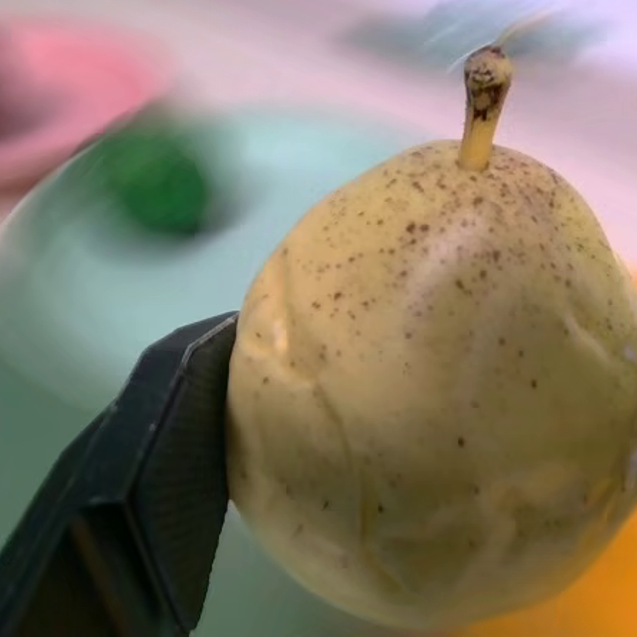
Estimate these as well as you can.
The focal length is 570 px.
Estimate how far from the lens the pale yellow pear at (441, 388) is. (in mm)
66 mm
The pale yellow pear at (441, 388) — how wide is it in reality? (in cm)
6.4 cm
